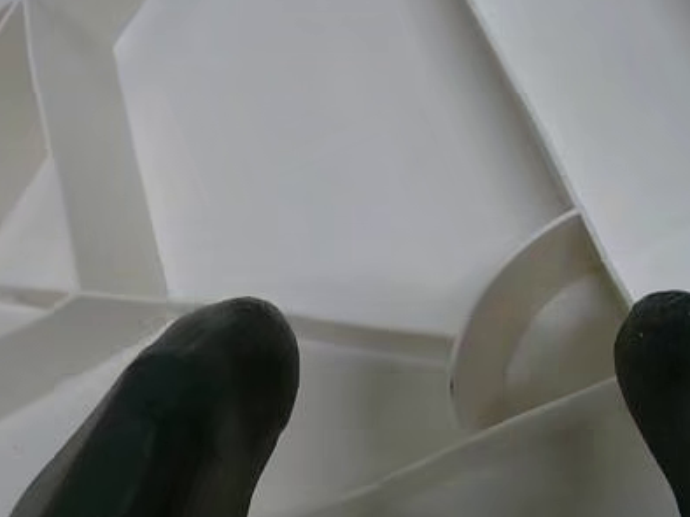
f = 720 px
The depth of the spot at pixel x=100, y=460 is 6.2 cm.
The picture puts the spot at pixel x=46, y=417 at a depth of 18.5 cm.
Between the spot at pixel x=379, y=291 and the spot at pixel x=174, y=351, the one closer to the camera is the spot at pixel x=174, y=351.
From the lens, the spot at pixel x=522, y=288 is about 13.5 cm away.
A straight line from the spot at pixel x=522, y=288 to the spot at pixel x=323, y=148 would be 6.1 cm long.
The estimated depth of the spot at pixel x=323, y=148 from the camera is 16.9 cm.
